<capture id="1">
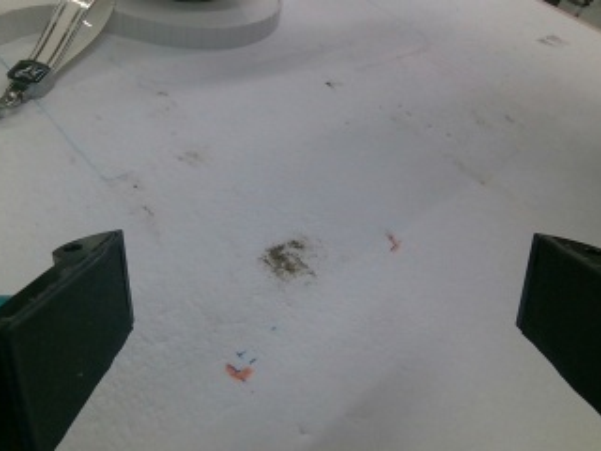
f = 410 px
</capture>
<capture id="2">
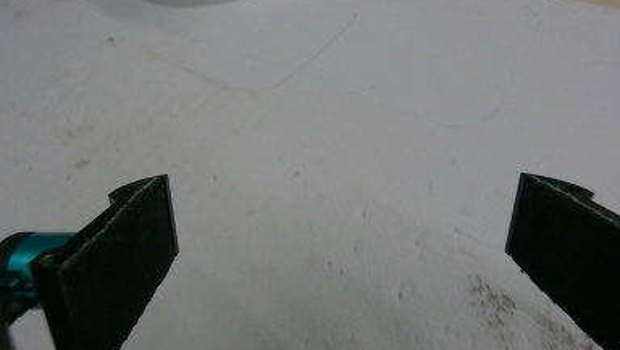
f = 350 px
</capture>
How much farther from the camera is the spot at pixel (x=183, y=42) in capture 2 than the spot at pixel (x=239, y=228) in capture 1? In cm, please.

10.3 centimeters

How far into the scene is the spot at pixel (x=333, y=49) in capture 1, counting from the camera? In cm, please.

32.2 centimeters

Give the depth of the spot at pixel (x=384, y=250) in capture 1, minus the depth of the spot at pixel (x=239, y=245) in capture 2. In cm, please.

2.9 centimeters

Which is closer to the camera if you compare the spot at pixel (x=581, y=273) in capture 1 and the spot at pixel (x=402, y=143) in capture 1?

The spot at pixel (x=581, y=273) in capture 1

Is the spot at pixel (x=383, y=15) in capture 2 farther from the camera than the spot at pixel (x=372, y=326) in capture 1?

Yes

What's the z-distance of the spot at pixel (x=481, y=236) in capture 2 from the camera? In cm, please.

16.4 centimeters

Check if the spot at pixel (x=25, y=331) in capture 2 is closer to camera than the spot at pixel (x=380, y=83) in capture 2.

Yes

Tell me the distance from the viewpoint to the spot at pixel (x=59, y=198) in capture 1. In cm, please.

16.6 centimeters

